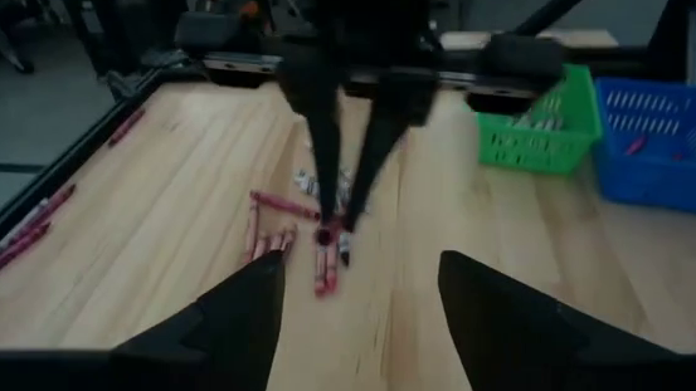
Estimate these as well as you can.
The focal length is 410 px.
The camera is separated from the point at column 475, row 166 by 0.44 meters.
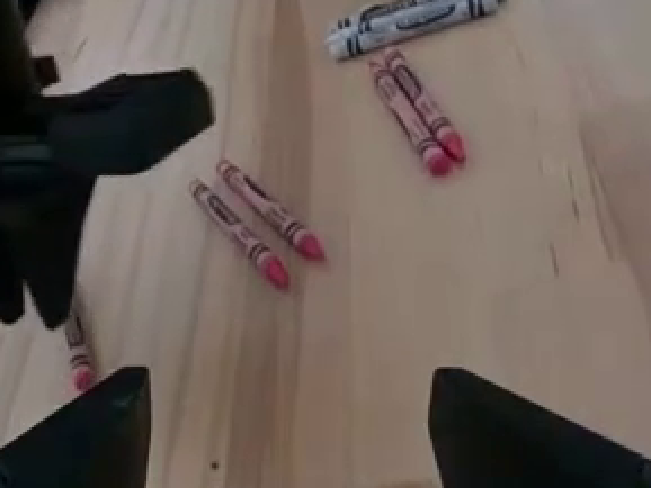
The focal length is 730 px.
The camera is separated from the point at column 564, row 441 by 0.08 meters.
